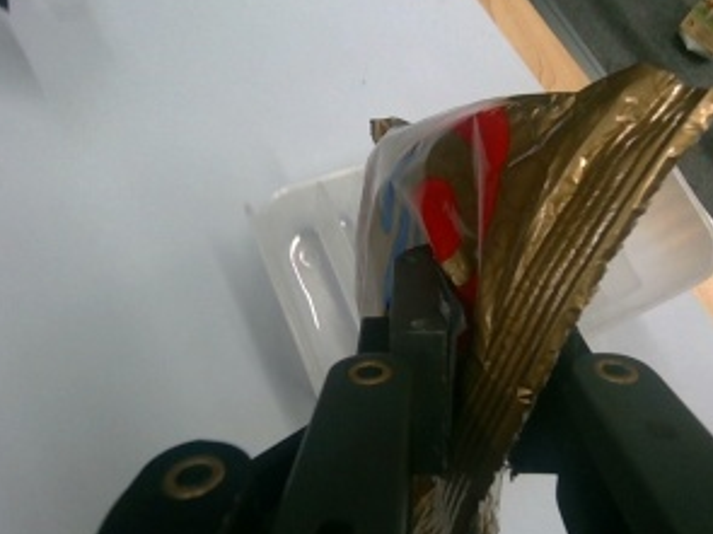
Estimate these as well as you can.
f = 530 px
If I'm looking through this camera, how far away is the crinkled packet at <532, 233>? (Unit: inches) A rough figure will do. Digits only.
3
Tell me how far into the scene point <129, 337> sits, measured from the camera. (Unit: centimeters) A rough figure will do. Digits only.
33
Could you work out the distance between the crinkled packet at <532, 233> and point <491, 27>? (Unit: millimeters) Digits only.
406
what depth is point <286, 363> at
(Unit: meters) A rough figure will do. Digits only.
0.33
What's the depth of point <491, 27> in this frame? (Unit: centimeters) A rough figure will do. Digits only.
42
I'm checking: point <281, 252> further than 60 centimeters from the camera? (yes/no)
no
